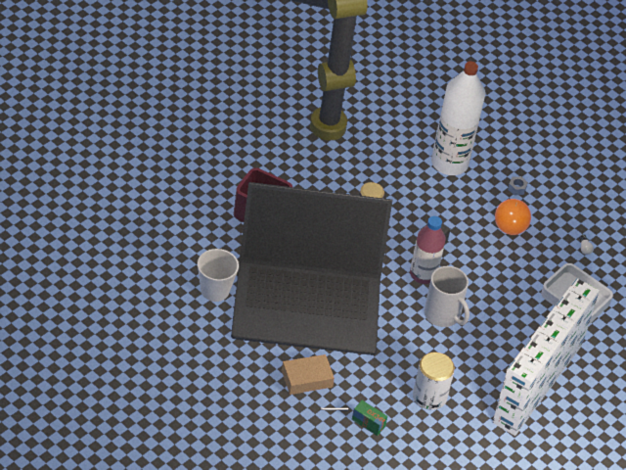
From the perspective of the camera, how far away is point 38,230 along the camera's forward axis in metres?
5.09

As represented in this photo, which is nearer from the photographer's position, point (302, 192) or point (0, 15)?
point (302, 192)

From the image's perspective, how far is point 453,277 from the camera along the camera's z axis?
502.2cm

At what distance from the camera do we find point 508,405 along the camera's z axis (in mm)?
4811

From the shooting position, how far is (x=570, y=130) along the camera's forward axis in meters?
5.46

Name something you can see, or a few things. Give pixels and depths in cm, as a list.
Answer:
- box (307, 374): 486.6 cm

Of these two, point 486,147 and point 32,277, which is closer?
point 32,277

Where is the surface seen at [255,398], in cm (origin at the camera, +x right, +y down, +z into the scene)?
(-12.0, 34.0, 485.3)

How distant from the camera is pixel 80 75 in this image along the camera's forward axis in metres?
5.41

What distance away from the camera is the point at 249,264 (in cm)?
507.2

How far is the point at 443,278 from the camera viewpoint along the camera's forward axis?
16.494 ft

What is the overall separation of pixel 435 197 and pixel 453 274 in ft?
1.03

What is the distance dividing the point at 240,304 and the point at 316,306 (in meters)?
0.17

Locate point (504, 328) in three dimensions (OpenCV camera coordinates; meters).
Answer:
(0.416, 0.203, 5.048)

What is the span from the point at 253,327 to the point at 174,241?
0.972 feet

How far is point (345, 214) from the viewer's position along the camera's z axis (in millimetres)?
5019

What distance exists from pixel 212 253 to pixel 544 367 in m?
0.76
